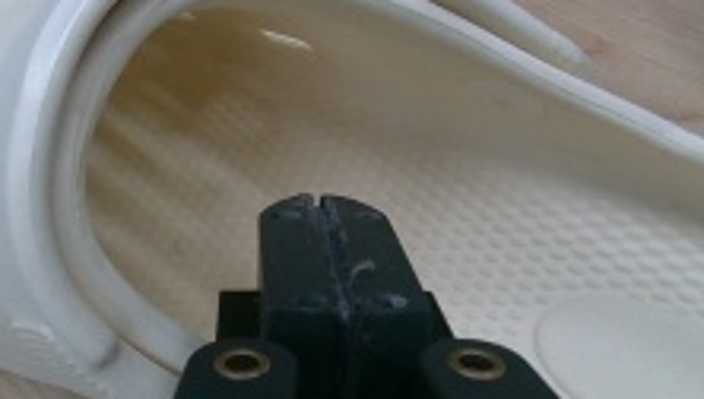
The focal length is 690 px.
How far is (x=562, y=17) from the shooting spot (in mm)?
201

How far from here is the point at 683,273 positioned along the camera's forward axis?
156 millimetres

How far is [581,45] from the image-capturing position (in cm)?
19.7

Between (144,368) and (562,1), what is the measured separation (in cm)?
16.3

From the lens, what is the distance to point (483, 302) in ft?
0.546

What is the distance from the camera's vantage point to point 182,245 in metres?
0.162

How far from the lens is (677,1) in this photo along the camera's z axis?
0.657 ft

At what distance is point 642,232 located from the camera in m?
0.157

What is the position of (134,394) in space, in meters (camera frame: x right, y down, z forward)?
(-0.028, 0.026, 0.087)

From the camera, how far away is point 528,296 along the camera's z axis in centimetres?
16.5

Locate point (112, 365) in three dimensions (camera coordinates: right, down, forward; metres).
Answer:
(-0.031, 0.022, 0.085)

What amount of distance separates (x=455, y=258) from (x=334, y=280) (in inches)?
3.28

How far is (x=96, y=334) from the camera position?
8.3cm

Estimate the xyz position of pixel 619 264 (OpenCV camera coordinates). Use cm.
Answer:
(5.8, 1.4, 16.0)
